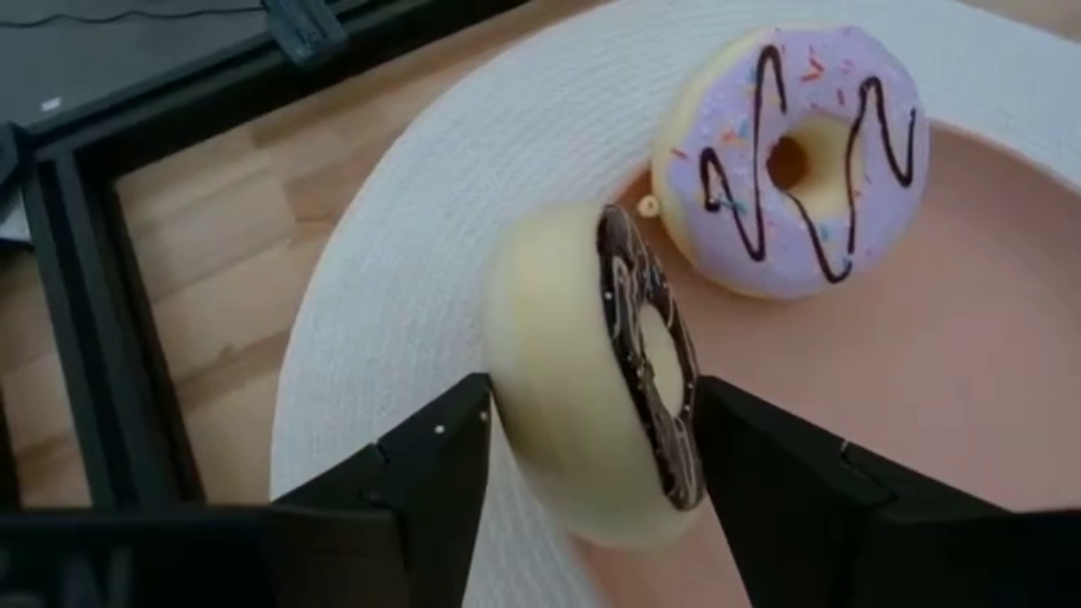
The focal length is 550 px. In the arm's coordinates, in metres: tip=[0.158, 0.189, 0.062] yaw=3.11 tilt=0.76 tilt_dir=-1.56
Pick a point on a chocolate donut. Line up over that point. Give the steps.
Chocolate donut: at (625, 389)
Spot straight below the gripper: (595, 405)
Offset right in the picture ≈ 0.005 m
Offset up in the picture ≈ -0.001 m
Picture right, in the arm's axes = (cos(yaw), sin(yaw)) = (cos(3.11), sin(3.11)) = (-1.000, 0.032)
Picture up, in the arm's axes = (-sin(yaw), cos(yaw)) = (-0.032, -1.000)
Move = offset right × picture right + offset up × picture up = 0.005 × (-1.000, 0.032) + (-0.001) × (-0.032, -1.000) = (-0.005, 0.001) m
Target = tip + move = (0.158, 0.189) + (-0.005, 0.001) = (0.153, 0.190) m
Length of the move = √((-0.005)² + 0.001²) = 0.005 m
Lined up to begin with (within 0.02 m)? 0.005 < 0.02, so yes
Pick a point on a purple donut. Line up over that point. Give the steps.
Purple donut: at (794, 154)
Spot straight below the gripper: (595, 405)
Offset right in the picture ≈ 0.064 m
Offset up in the picture ≈ 0.083 m
Picture right, in the arm's axes = (cos(yaw), sin(yaw)) = (cos(3.11), sin(3.11)) = (-1.000, 0.032)
Picture up, in the arm's axes = (-sin(yaw), cos(yaw)) = (-0.032, -1.000)
Move = offset right × picture right + offset up × picture up = 0.064 × (-1.000, 0.032) + 0.083 × (-0.032, -1.000) = (-0.067, -0.081) m
Target = tip + move = (0.158, 0.189) + (-0.067, -0.081) = (0.091, 0.108) m
Length of the move = √((-0.067)² + (-0.081)²) = 0.105 m
Lined up to begin with (within 0.02 m)? 0.105 ≥ 0.02, so no
